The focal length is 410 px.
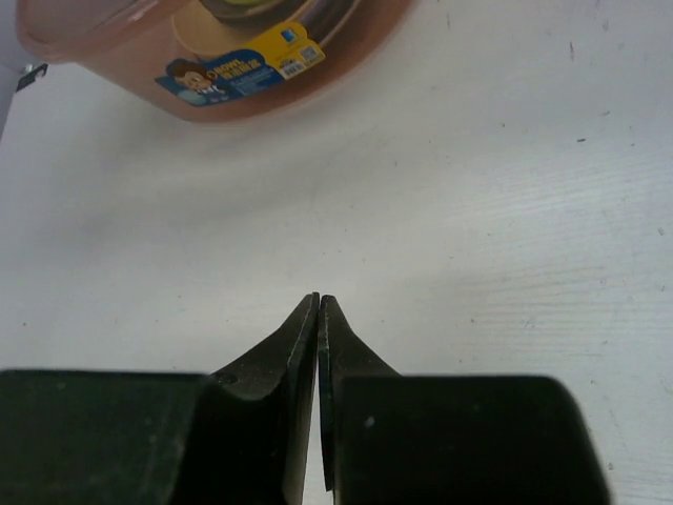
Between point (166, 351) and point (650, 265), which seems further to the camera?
point (166, 351)

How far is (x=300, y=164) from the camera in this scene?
1.202ft

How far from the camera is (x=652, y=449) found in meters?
0.202

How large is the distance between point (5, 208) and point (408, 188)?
68.5 cm

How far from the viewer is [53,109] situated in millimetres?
664

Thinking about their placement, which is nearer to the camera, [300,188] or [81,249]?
[300,188]

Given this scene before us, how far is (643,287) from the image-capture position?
0.724 ft

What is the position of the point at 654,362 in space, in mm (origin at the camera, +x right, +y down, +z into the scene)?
(164, 53, 210)

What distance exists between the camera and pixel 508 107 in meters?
0.284

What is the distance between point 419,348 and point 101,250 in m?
0.407

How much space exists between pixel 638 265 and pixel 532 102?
0.126m

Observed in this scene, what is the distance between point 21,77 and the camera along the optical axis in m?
0.779

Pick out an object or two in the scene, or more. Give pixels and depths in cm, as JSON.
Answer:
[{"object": "plastic bin", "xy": [116, 25], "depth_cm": 27.8}, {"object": "white countertop", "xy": [473, 210], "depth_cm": 27.8}]

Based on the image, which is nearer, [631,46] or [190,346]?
[631,46]

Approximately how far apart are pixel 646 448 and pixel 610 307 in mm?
71

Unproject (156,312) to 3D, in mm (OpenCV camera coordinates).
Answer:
(-182, 54, 413)

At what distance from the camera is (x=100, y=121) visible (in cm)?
57.4

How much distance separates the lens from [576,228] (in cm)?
24.4
